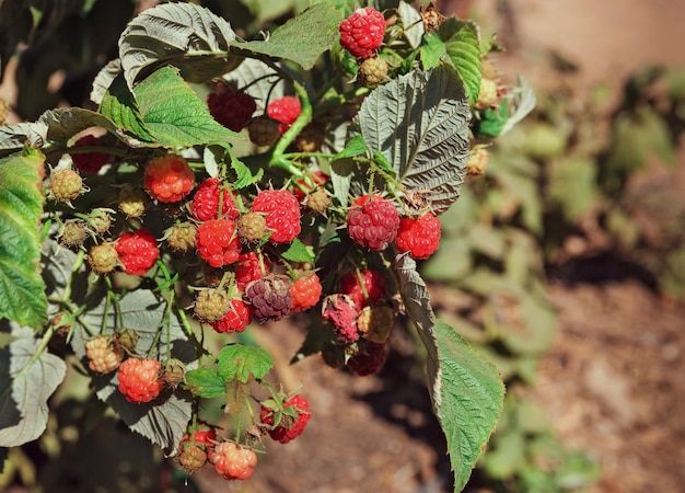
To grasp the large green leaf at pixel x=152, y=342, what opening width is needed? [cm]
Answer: 4.5
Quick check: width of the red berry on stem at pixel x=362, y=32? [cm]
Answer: 1.8
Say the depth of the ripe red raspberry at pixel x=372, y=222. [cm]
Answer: 47.5
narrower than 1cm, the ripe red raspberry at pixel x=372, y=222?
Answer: No
